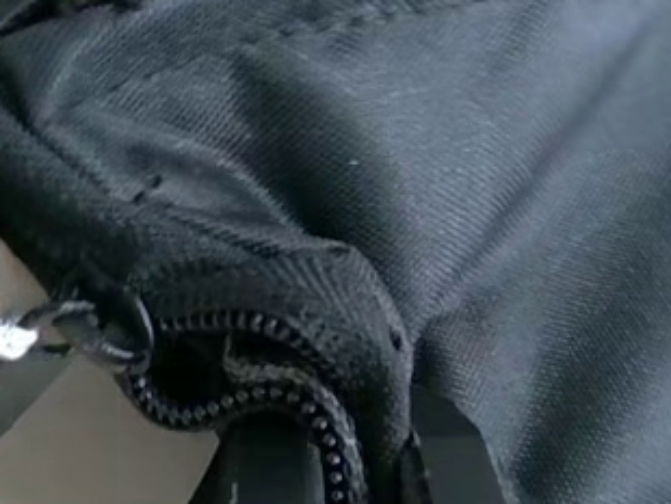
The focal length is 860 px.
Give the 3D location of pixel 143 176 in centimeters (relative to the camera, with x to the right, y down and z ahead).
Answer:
(-2.0, -0.8, 8.9)

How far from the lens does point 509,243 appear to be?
0.373 feet

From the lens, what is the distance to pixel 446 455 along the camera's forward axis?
0.242 ft

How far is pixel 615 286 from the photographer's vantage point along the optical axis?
0.123 metres

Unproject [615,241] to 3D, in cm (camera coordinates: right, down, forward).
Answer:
(4.0, -0.1, 12.7)

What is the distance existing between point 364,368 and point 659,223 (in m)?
0.077

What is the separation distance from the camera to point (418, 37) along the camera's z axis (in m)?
0.112

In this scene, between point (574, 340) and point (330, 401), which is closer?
point (330, 401)

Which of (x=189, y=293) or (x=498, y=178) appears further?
(x=498, y=178)

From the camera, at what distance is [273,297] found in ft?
0.239

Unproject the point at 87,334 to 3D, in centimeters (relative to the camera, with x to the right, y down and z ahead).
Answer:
(-2.3, 0.7, 7.6)

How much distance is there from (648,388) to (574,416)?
1.3cm

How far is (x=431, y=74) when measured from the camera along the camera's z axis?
110 mm

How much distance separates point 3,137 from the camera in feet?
0.275

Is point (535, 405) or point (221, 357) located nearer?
point (221, 357)

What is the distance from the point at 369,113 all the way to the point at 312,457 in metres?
0.045

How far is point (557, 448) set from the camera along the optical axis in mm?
112

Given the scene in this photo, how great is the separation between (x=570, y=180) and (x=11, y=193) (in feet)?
0.254

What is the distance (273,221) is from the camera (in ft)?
0.301

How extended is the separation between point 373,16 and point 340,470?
0.062 m
